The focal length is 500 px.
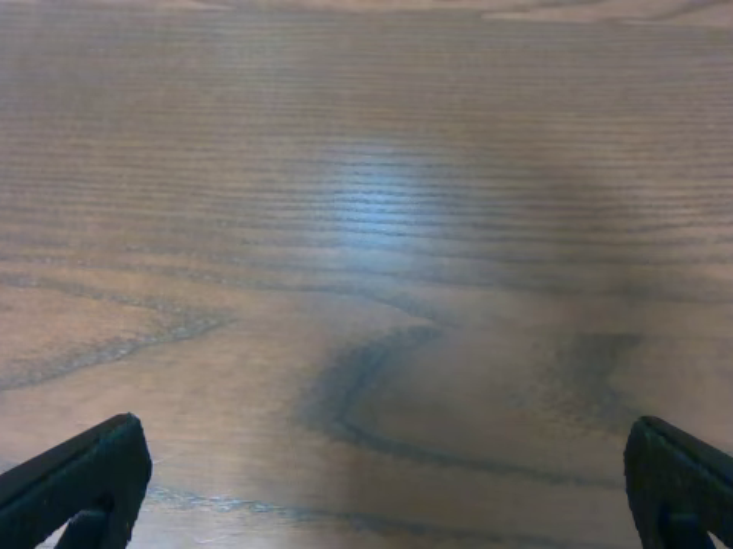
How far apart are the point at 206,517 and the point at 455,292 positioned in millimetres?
118

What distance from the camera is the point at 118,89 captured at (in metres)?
0.243

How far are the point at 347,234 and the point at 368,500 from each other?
0.334ft

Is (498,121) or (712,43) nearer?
(498,121)

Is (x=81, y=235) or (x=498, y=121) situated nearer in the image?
(x=81, y=235)

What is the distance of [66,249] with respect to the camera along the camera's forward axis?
205mm

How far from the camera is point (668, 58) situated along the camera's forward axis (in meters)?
0.249

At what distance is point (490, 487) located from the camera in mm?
165

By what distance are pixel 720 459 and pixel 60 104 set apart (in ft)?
0.924

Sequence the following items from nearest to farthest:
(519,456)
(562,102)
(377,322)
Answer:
1. (519,456)
2. (377,322)
3. (562,102)

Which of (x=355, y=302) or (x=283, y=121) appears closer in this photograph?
(x=355, y=302)

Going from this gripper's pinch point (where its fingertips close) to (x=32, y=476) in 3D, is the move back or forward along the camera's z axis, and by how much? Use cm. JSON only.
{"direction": "back", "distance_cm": 2.5}

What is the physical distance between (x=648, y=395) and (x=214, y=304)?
0.543 ft

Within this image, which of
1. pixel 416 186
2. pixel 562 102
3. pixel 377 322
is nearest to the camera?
pixel 377 322

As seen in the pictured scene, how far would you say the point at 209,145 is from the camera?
22.7 cm

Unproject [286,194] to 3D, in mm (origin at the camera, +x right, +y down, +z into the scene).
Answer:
(-34, -35, 216)

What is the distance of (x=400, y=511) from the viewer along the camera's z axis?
16.2 cm

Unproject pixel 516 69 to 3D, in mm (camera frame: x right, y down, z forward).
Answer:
(76, -104, 247)

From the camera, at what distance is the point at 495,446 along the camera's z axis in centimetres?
17.0

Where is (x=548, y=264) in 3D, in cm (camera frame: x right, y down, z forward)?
(7.5, -0.4, 20.0)

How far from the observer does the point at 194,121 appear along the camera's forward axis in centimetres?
23.3

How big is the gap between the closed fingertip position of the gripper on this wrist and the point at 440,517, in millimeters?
83

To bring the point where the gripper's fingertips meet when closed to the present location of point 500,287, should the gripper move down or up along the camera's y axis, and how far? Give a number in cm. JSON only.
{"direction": "up", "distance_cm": 2.9}

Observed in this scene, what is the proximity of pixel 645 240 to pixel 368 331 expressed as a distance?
12.3cm

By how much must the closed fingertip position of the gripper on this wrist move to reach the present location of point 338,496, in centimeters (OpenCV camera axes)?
(-1.1, 3.9, 6.9)

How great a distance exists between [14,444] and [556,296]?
204 mm

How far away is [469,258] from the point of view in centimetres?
20.1
